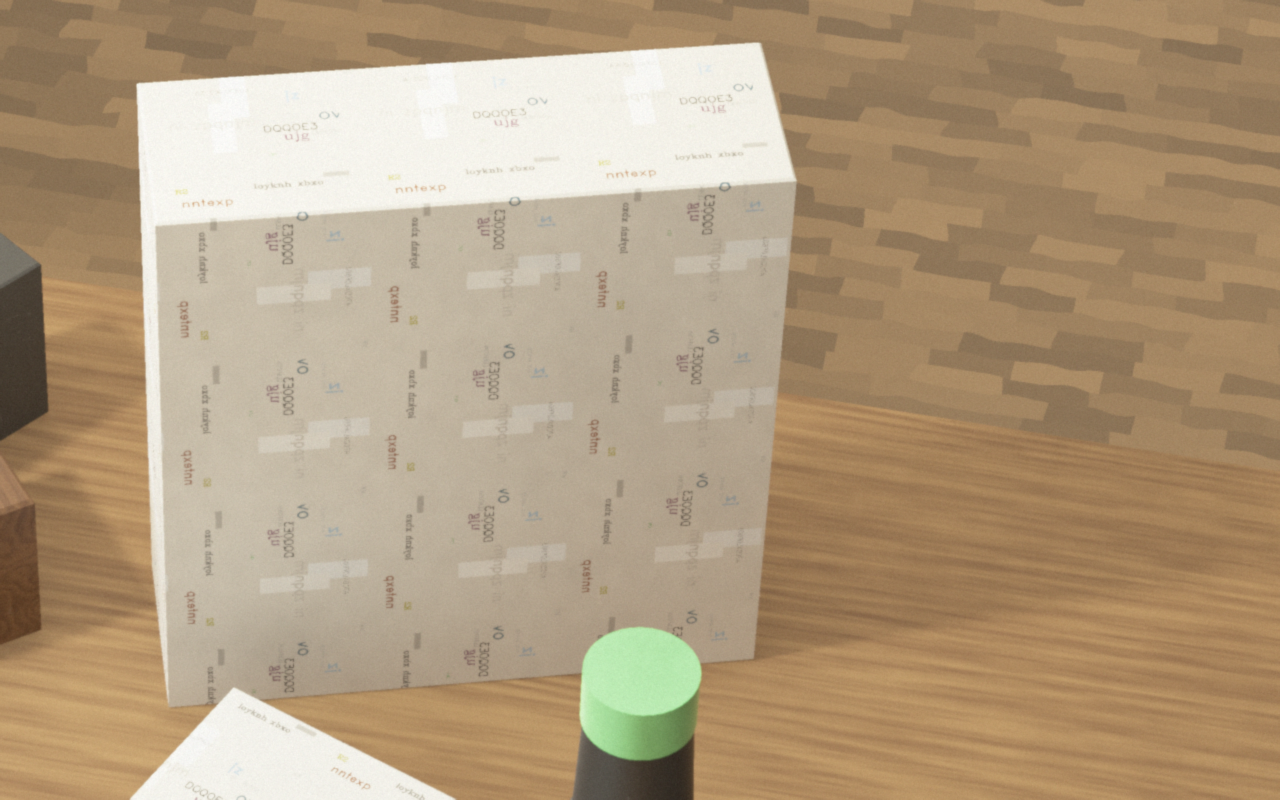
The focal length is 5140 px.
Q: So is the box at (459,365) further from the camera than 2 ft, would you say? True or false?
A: true
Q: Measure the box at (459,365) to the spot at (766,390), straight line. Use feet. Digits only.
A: 0.3
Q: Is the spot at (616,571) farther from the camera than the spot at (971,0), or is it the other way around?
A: spot at (971,0)
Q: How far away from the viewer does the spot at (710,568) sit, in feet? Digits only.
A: 5.2
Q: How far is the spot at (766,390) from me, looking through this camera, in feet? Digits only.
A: 5.0
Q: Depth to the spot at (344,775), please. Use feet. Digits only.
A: 5.0
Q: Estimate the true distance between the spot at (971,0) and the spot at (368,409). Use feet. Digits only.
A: 5.8
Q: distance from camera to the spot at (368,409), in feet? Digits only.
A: 5.0
